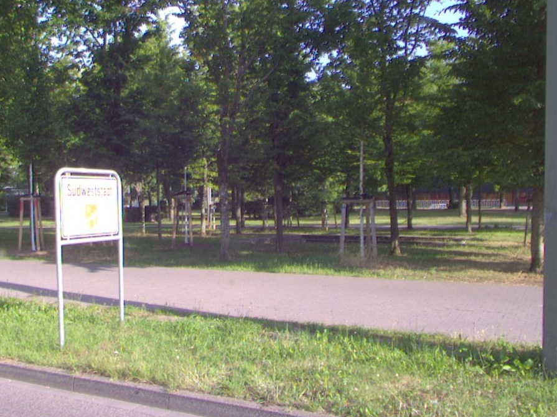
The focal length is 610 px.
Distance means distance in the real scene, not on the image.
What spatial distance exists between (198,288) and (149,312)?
1.80m

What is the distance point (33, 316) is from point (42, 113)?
10.1 m

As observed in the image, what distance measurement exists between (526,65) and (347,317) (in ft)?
18.7

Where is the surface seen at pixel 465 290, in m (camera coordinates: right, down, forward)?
(2.59, 1.12, 9.10)

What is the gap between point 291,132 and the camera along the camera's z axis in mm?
15739

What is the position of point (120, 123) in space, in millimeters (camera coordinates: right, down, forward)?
(-3719, -1921, 13977)

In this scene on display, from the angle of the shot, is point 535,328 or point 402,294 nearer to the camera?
point 535,328

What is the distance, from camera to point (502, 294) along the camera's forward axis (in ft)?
28.5

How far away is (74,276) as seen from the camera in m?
10.7

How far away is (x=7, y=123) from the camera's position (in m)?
17.9

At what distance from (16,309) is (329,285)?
4574mm

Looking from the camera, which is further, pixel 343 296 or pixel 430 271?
pixel 430 271

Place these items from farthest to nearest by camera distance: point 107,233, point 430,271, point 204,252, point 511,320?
point 204,252, point 430,271, point 511,320, point 107,233

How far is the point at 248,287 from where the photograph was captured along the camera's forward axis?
9.36 m

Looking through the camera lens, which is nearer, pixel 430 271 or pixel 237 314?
pixel 237 314

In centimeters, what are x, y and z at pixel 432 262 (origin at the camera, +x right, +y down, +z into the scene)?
(311, 108, 1314)

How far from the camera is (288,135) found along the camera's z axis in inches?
645

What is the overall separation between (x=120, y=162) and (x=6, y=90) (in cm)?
563

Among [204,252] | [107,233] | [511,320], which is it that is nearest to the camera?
[107,233]

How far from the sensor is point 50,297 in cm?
862

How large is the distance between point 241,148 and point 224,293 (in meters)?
6.16

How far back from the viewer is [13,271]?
1137 cm

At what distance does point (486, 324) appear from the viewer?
22.9ft
